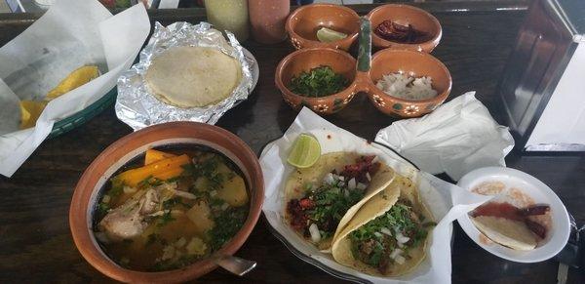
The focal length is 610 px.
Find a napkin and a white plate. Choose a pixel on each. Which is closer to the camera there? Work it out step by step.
Napkin: pixel (450, 138), depth ≈ 61.0 cm
White plate: pixel (538, 197), depth ≈ 54.2 cm
Comparison: 54.2 < 61.0
Closer: white plate
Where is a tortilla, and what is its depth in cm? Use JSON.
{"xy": [320, 175], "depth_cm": 58.8}
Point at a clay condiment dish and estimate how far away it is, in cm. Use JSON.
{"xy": [365, 79], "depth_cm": 62.0}
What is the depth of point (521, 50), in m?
0.605
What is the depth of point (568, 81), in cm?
53.6
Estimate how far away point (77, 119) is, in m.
0.611
